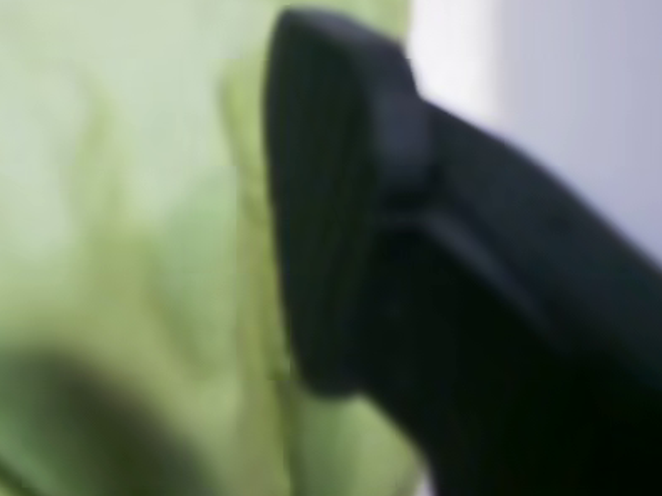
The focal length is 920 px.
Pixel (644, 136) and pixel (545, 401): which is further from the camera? Pixel (644, 136) lies farther out.
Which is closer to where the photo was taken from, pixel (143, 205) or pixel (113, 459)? The nearer one is pixel (113, 459).
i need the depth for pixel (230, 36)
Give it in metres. 0.265 metres or so.
